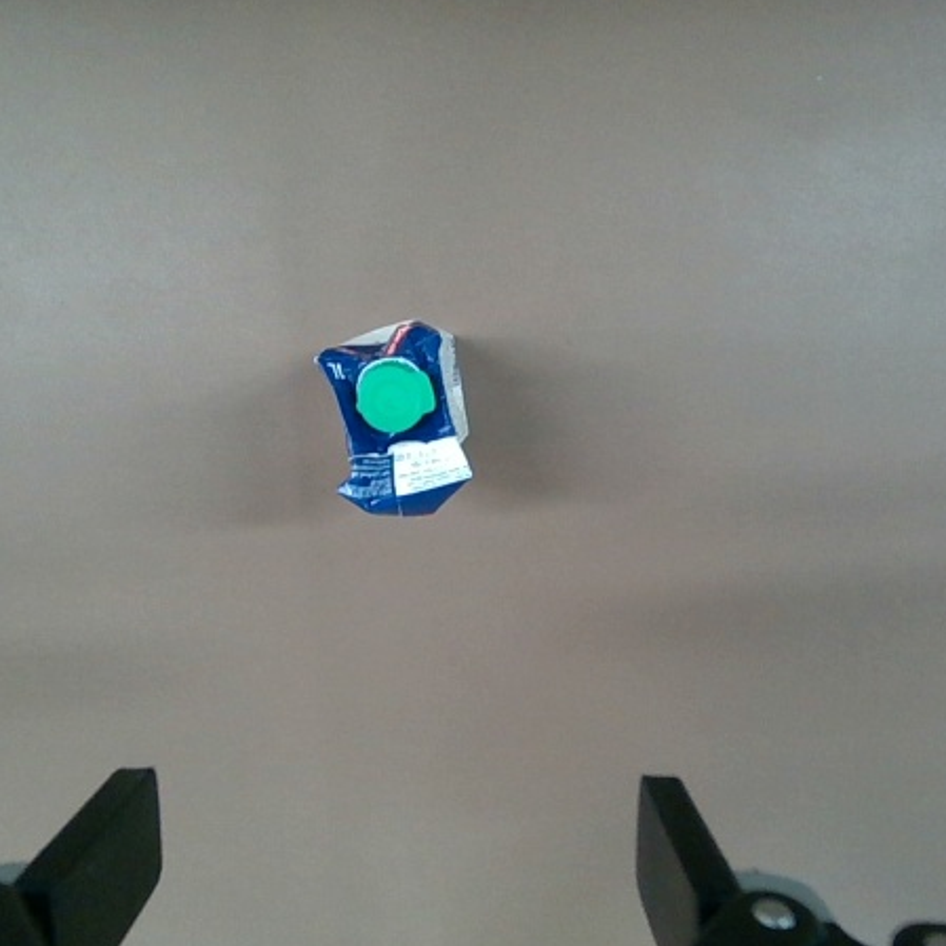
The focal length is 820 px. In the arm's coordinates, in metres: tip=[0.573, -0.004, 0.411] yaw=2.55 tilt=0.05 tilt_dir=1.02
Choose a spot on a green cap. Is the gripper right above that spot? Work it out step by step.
Green cap: at (397, 395)
Spot straight below the gripper: (437, 488)
Gap right in the picture ≈ -0.013 m
Gap up in the picture ≈ 0.072 m
Picture right, in the arm's axes = (cos(yaw), sin(yaw)) = (cos(2.55), sin(2.55)) = (-0.830, 0.558)
Picture up, in the arm's axes = (-sin(yaw), cos(yaw)) = (-0.558, -0.830)
Move = gap right × picture right + gap up × picture up = -0.013 × (-0.830, 0.558) + 0.072 × (-0.558, -0.830) = (-0.029, -0.067) m
Target = tip + move = (0.573, -0.004) + (-0.029, -0.067) = (0.544, -0.071) m
Length of the move = √((-0.029)² + (-0.067)²) = 0.073 m
Lined up (within 0.02 m)? 0.073 ≥ 0.02, so no
